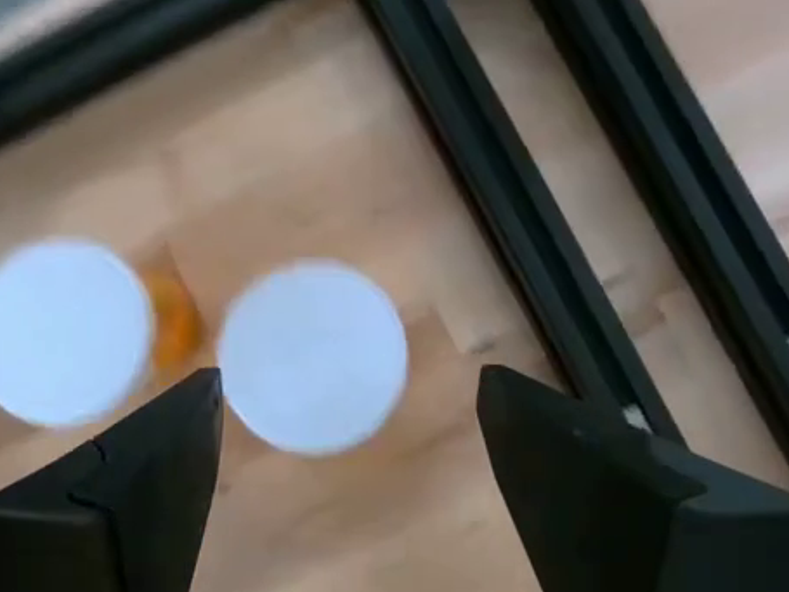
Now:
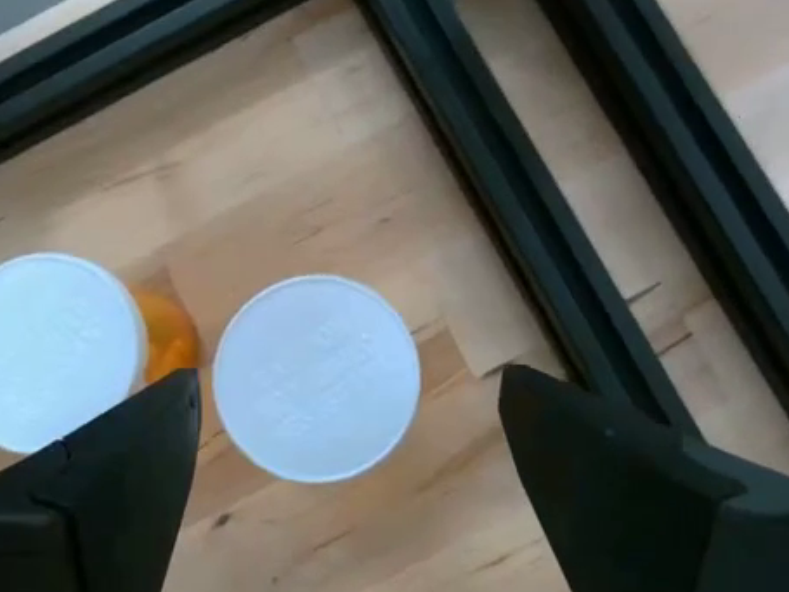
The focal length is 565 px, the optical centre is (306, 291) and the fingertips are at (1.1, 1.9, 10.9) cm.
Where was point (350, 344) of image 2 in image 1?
[345, 328]
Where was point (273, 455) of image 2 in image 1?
[271, 427]
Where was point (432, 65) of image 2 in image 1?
[425, 59]
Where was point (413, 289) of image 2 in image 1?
[403, 271]
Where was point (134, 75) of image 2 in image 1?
[138, 64]
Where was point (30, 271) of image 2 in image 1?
[46, 259]
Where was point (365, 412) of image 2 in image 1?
[355, 389]
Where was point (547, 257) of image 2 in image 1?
[529, 244]
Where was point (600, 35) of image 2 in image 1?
[586, 32]
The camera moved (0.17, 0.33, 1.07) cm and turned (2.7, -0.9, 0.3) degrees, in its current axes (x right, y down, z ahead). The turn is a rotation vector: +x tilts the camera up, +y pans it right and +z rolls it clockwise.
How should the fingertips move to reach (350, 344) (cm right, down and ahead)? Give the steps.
In image 1: (345, 328)
Lens distortion: small
With the camera's turn undone = (345, 328) rotated by (-2.7, 0.9, -0.3) degrees = (354, 355)
Parallax in y = 355 − 344 = 11 px
Pixels from centre = 355 − 291 = 64 px
Depth = (focal length × move down − pixels from centre × move ahead) ÷ parallax = (565 × 0.33 − 64 × 1.07) ÷ 11 = (186.45 − 68.48) ÷ 11 = 117.97 ÷ 11 = 10.7 cm
Right of the camera = (x − centre x) × depth ÷ focal length = (350 − 306) × 10.7 ÷ 565 = 0.8 cm
Down from the camera = (y − centre y) × depth ÷ focal length = (344 − 291) × 10.7 ÷ 565 = 1.0 cm
Offset = (right, down, depth) − fingertips = (0.8, 1.0, 10.7) − (1.1, 1.9, 10.9) = (-0.3, -0.9, -0.2) cm
Would closing now pinch that exact spot? yes
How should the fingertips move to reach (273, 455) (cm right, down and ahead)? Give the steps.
In image 1: (271, 427)
Lens distortion: small
With the camera's turn undone = (271, 427) rotated by (-2.7, 0.9, -0.3) degrees = (280, 456)
Parallax in x = 280 − 273 = 7 px, too small to triangulate
Depth by eye ≈ 11.3 cm
Right of the camera = (x − centre x) × depth ÷ focal length = (273 − 306) × 11.3 ÷ 565 = -0.7 cm
Down from the camera = (y − centre y) × depth ÷ focal length = (455 − 291) × 11.3 ÷ 565 = 3.3 cm
Offset = (right, down, depth) − fingertips = (-0.7, 3.3, 11.3) − (1.1, 1.9, 10.9) = (-1.8, 1.4, 0.4) cm
Would closing now pinch that exact spot? maybe
